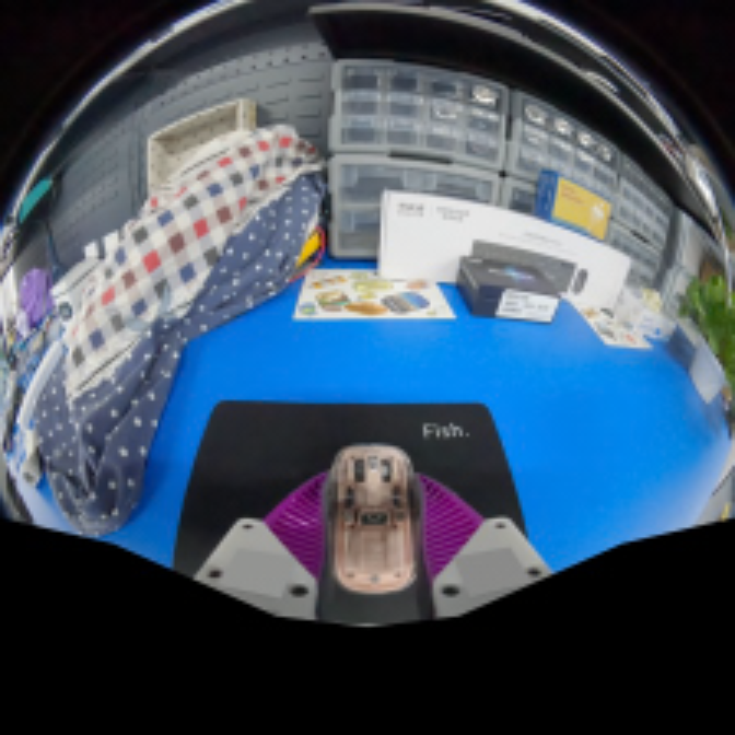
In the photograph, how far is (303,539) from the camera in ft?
0.28

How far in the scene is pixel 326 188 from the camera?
0.41 m

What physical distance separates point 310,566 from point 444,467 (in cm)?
15.9

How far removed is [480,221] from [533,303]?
145 millimetres

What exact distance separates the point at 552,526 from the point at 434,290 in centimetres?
35.7

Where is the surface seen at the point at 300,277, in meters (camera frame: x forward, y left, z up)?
(0.437, 0.109, 0.143)

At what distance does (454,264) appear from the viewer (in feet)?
1.38

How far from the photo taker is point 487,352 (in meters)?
0.32

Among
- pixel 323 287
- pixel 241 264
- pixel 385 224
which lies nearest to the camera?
pixel 241 264

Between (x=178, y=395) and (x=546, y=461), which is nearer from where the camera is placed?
(x=546, y=461)

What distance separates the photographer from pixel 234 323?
0.35m

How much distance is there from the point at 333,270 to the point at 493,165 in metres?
0.34

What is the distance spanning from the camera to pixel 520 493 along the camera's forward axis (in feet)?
0.63

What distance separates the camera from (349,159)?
36.1 cm

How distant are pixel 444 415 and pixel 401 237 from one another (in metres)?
0.28

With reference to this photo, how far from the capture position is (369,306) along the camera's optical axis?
0.38 metres

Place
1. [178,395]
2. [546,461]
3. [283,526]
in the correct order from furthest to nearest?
[178,395], [546,461], [283,526]

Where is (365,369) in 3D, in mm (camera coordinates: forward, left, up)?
(296, 2, -3)

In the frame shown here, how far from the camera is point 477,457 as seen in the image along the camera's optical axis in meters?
0.22

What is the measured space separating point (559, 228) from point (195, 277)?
547mm

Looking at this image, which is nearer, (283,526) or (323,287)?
(283,526)

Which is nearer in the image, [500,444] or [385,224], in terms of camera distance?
[500,444]

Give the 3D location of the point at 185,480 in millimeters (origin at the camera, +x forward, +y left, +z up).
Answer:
(190, 153, -96)
